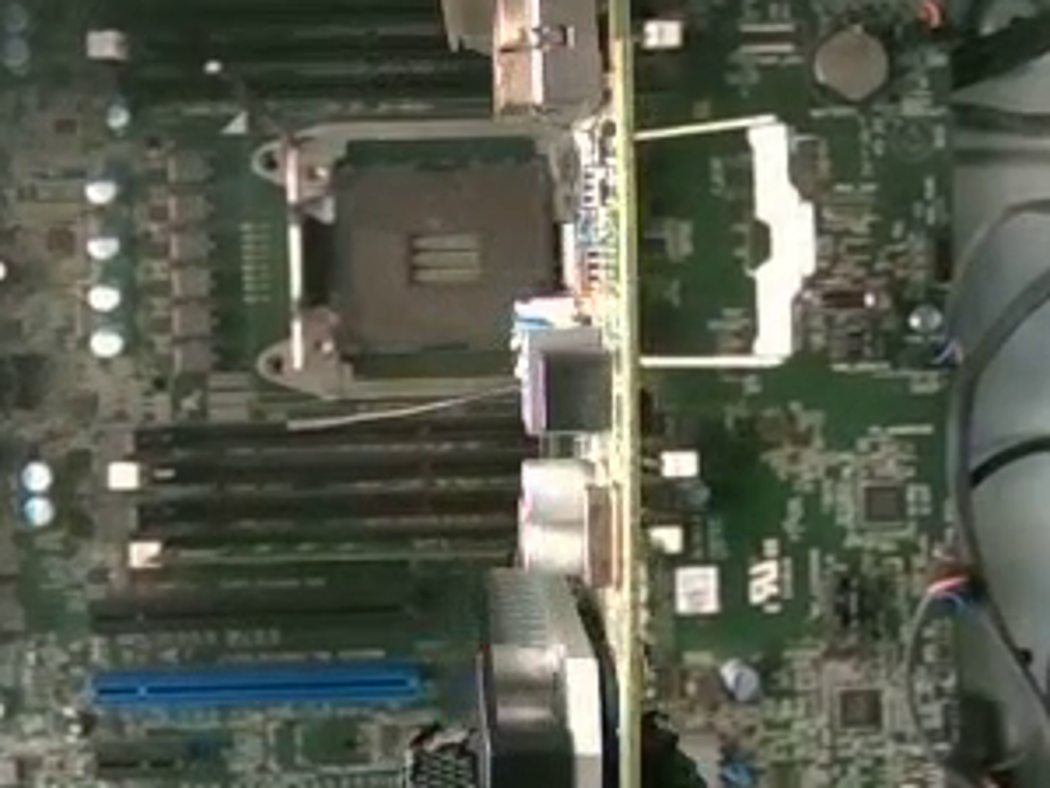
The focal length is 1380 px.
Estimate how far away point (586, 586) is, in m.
0.147
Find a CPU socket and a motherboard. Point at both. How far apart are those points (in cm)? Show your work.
CPU socket: pixel (425, 225), depth ≈ 38.0 cm
Motherboard: pixel (236, 250), depth ≈ 37.9 cm
Gap in the image plane ≈ 5.2 cm
Depth gap = 38.0 - 37.9 = 0.1 cm
Straight-line distance = √(gap in the image plane² + depth gap²) = √(5.2² + 0.1²) = 5.2 cm
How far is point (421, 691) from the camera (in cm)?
38.4
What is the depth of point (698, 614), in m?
0.389
